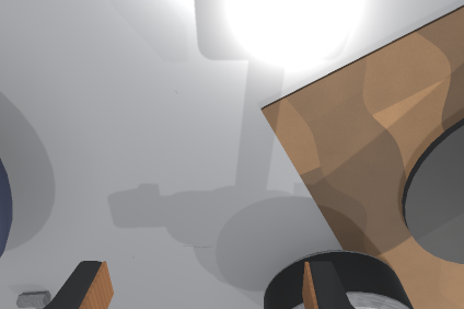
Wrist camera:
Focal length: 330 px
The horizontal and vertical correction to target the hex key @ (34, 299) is twelve centimetres to the left and nine centimetres down.
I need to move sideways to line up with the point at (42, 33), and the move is seven centimetres to the left.
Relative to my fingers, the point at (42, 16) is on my left.
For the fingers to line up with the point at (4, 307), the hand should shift fifteen centimetres to the left.
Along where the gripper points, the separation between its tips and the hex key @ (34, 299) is six centimetres.
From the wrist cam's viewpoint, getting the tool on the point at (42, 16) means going up.
